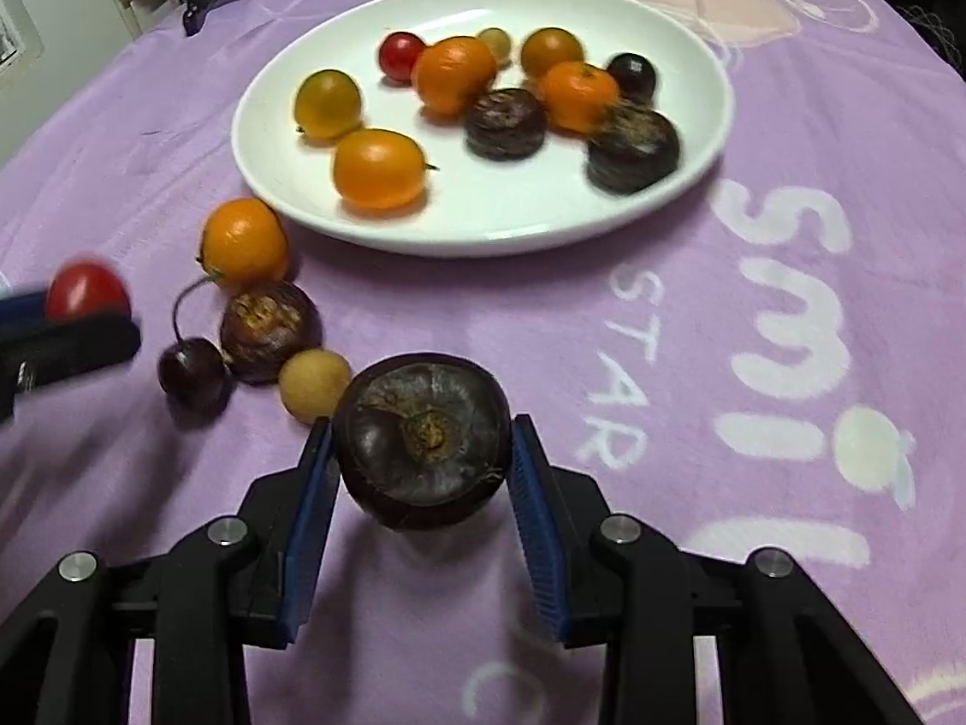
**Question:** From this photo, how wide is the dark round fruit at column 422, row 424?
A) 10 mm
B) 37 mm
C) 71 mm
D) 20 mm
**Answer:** B)

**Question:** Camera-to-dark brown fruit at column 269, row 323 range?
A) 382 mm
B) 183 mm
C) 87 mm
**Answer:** B)

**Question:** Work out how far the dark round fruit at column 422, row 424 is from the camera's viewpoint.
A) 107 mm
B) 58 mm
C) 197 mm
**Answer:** A)

